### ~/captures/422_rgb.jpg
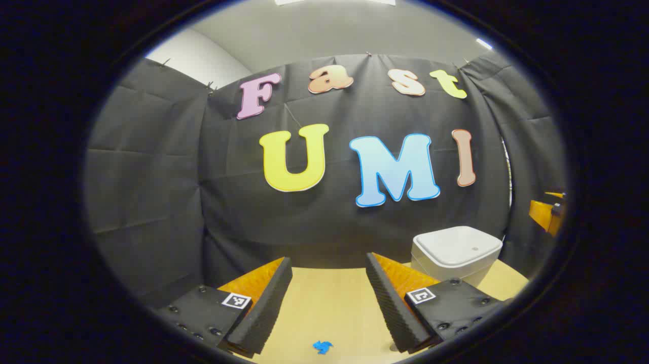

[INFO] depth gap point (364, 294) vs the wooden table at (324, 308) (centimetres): 6
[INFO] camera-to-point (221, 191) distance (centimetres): 77
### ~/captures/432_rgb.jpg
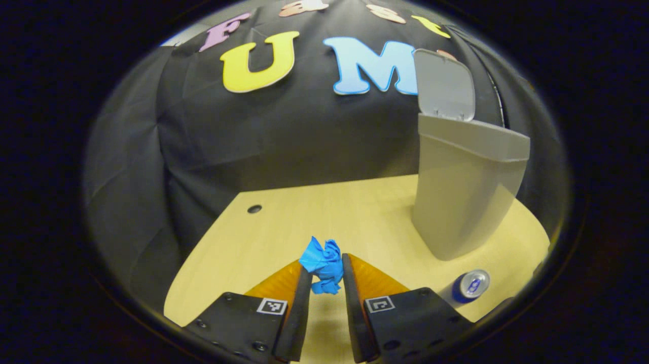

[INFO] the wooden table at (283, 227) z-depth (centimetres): 44
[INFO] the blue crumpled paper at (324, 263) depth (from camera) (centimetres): 12
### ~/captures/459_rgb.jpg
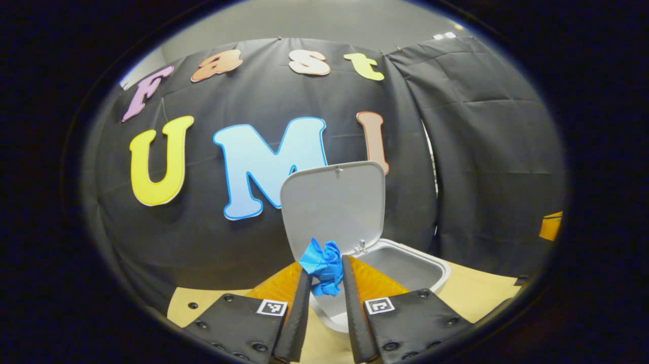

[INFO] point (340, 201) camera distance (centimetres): 27
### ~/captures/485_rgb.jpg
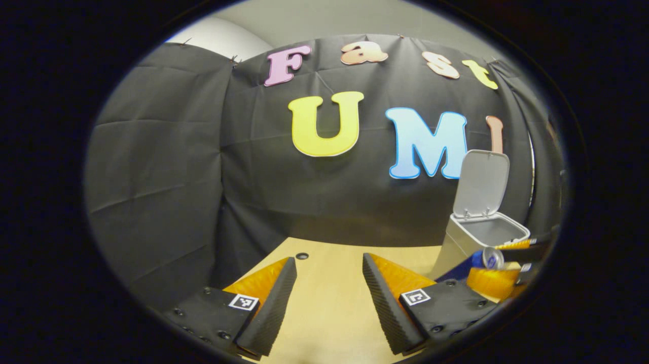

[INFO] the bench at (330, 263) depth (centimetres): 60
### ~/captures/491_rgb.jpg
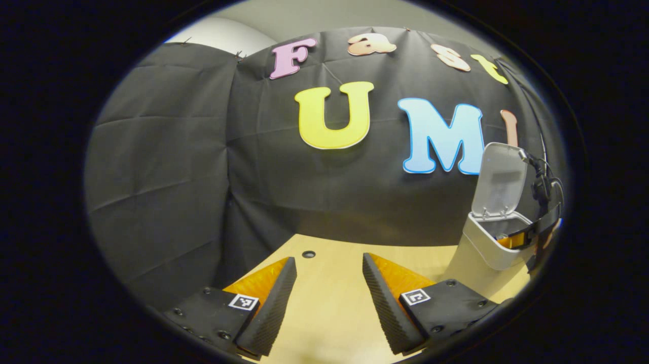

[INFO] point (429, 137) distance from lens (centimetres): 47
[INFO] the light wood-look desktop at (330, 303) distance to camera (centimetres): 36
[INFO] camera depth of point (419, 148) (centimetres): 49
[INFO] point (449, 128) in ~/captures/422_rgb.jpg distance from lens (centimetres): 59
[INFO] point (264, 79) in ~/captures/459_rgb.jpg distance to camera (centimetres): 46
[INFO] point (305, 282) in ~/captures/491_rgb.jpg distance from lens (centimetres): 46
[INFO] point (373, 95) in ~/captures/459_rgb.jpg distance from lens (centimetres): 63
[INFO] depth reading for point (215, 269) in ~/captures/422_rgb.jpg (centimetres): 72
